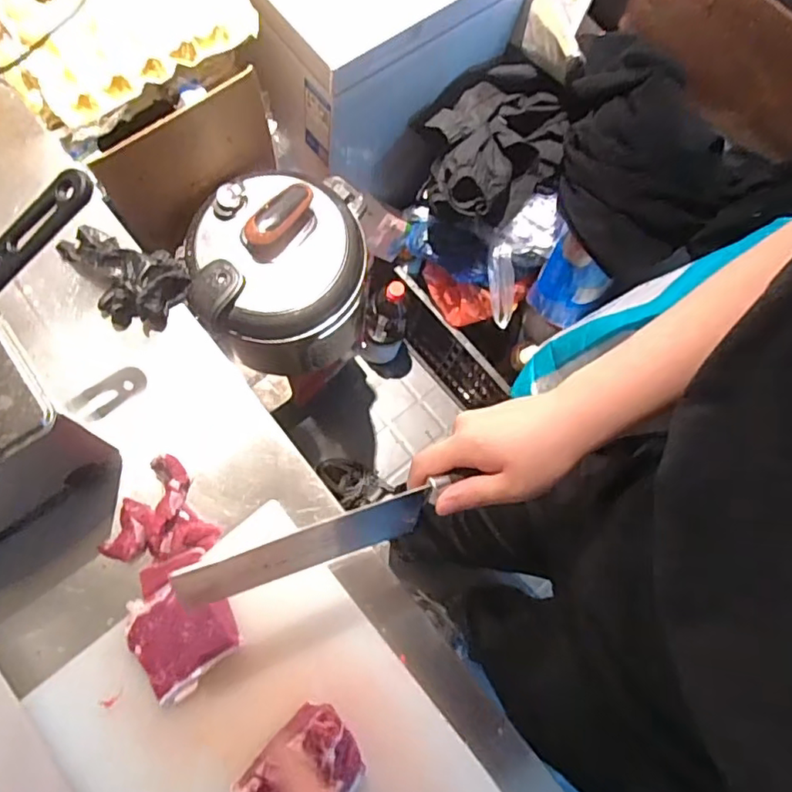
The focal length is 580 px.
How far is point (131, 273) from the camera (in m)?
0.630
